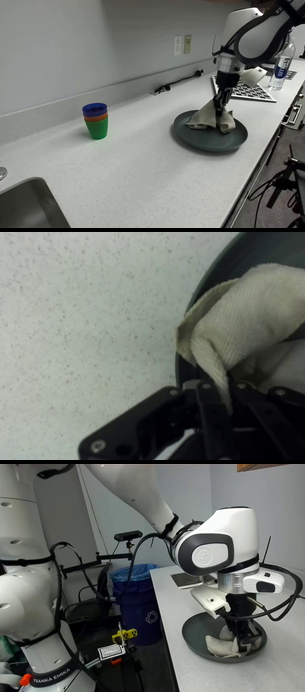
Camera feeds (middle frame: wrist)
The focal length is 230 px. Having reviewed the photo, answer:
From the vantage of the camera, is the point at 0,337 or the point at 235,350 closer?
the point at 235,350

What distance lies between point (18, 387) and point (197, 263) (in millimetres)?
204

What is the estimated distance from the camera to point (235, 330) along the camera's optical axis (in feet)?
0.481

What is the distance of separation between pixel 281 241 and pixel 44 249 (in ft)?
0.587

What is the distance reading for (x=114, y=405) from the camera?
233 mm

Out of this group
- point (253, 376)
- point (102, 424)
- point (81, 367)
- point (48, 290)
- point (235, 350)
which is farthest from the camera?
point (102, 424)

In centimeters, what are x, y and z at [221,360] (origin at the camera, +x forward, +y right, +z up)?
(14.8, 4.5, -0.9)

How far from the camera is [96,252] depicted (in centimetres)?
18.5

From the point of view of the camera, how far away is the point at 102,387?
22.7 cm

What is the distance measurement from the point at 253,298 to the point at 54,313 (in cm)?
15.9

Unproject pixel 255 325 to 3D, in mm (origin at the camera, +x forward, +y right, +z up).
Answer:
(147, 67, 14)

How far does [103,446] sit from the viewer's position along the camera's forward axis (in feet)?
0.284

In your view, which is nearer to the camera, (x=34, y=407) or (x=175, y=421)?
(x=175, y=421)

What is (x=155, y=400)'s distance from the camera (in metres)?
0.113

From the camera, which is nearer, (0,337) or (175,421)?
(175,421)

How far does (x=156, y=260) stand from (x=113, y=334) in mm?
71

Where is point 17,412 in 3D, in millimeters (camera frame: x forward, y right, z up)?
(246, -137, -68)

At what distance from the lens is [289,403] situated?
0.355 feet

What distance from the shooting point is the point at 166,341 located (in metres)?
0.205

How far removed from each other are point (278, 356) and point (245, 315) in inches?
1.95

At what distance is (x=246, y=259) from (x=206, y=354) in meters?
0.080

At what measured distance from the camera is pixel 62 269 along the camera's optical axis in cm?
19.2

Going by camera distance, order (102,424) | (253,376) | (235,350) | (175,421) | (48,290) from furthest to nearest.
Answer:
(102,424) > (48,290) > (253,376) > (235,350) > (175,421)
